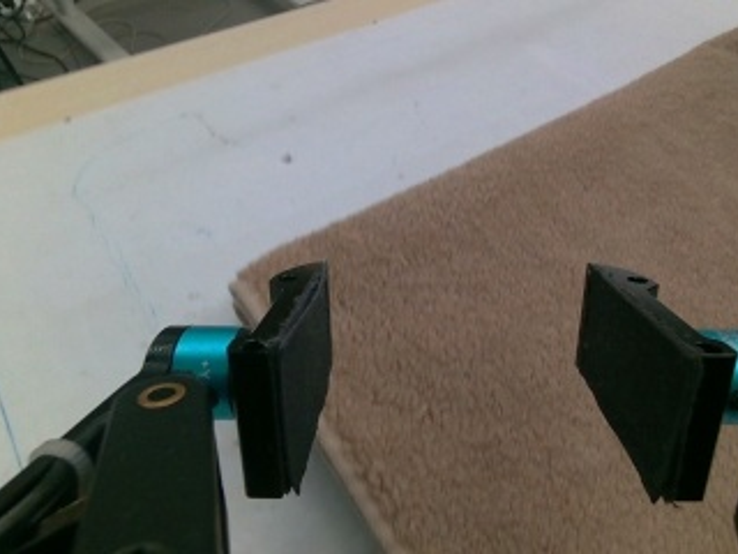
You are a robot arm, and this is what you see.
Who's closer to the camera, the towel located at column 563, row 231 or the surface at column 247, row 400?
The surface at column 247, row 400.
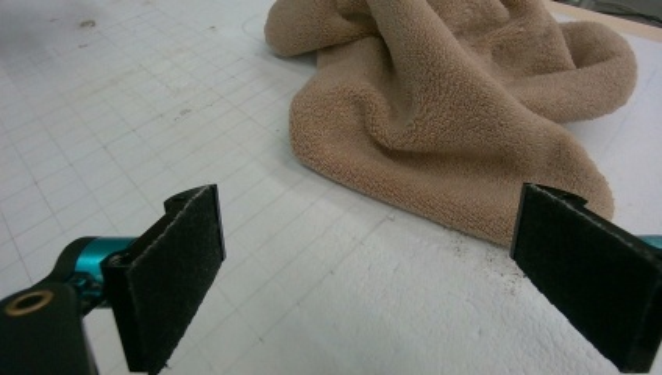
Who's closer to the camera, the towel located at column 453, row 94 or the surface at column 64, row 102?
The towel located at column 453, row 94.
